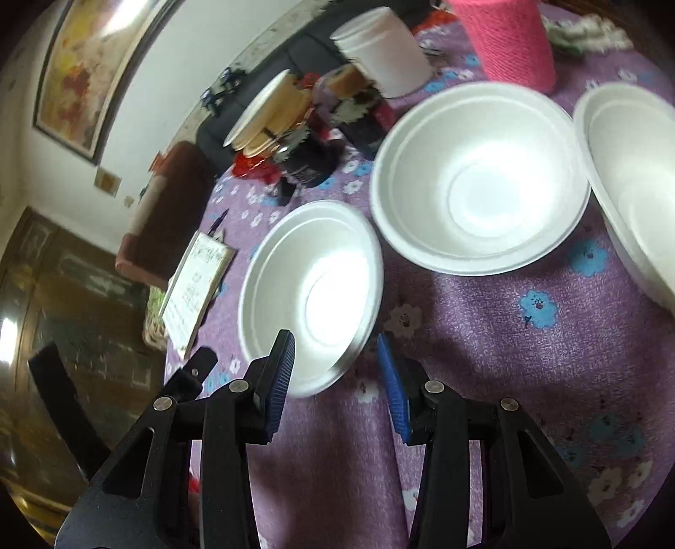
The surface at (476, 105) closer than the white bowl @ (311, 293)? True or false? true
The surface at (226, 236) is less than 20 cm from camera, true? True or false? false
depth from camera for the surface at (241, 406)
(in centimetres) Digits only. 7.2
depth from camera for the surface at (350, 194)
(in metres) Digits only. 0.237
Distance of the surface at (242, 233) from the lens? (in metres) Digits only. 0.367
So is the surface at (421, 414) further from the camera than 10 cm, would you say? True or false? false
